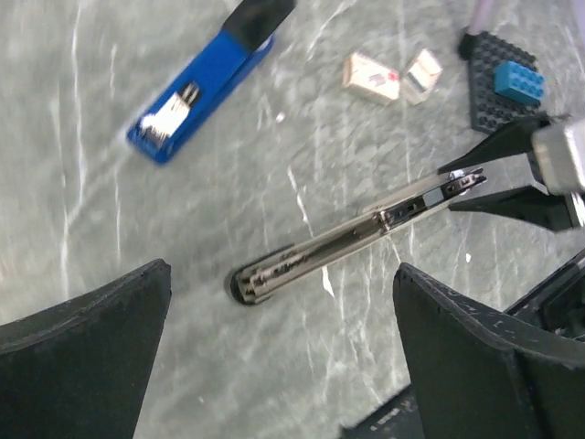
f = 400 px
How far laterally do the gripper fingers have to travel to be aligned with the long blue stapler, in cm?
Left 4.4 centimeters
What is the projected distance from the fingertips to the long blue stapler along the approach direction, in cm?
About 15.5 centimeters
